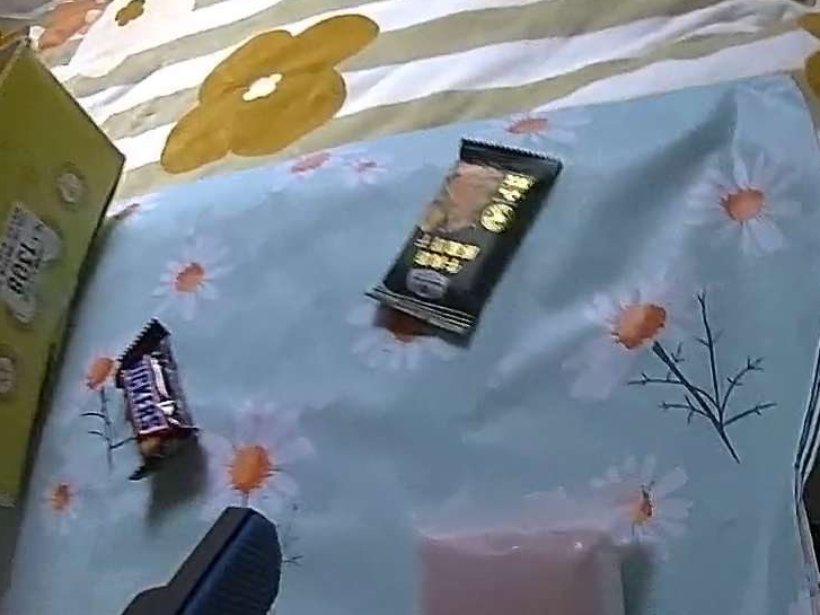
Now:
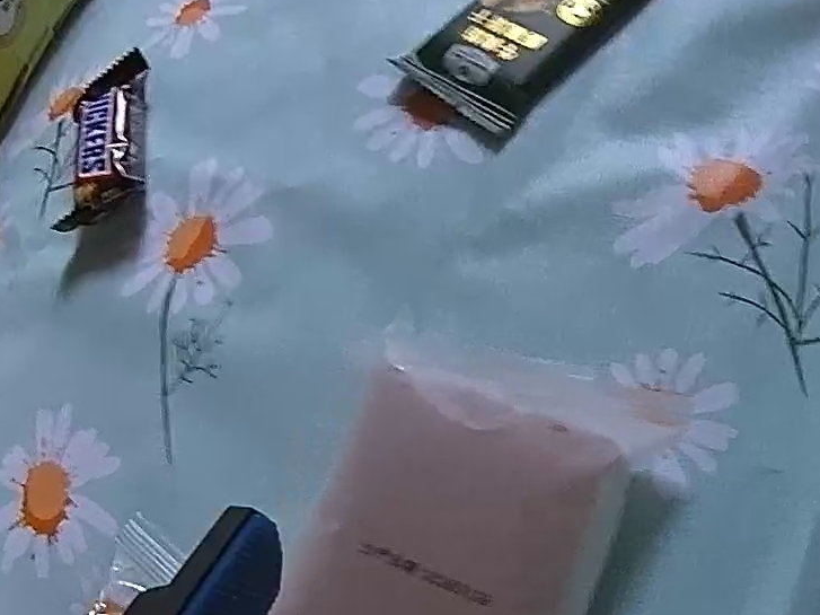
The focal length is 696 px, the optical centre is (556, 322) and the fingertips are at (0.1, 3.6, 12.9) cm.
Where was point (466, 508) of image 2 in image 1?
[514, 600]
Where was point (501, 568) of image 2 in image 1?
out of view
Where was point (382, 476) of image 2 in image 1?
[453, 608]
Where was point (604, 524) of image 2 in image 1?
[611, 585]
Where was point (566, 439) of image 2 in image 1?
[568, 537]
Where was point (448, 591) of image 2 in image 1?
out of view
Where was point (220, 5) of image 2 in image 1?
[211, 268]
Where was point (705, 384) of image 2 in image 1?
[661, 474]
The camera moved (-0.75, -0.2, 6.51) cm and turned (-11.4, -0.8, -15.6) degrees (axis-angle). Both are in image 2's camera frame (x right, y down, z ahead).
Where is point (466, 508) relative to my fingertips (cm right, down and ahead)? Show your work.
In image 1: (514, 600)
Lens distortion: too large to triangulate
Depth ≈ 14.1 cm
Right of the camera ≈ -1.9 cm
Down from the camera ≈ 3.9 cm
Offset = (right, down, depth) - fingertips = (-1.9, 3.9, 14.1) - (0.1, 3.6, 12.9) = (-2.0, 0.3, 1.2) cm
Would closing now pinch that exact spot? maybe
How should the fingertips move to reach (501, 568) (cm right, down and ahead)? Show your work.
In image 1: out of view, so can't triangulate
Depth ≈ 13.8 cm
Right of the camera ≈ -1.2 cm
Down from the camera ≈ 5.1 cm
Offset = (right, down, depth) - fingertips = (-1.2, 5.1, 13.8) - (0.1, 3.6, 12.9) = (-1.3, 1.5, 0.9) cm
Would closing now pinch that exact spot? maybe
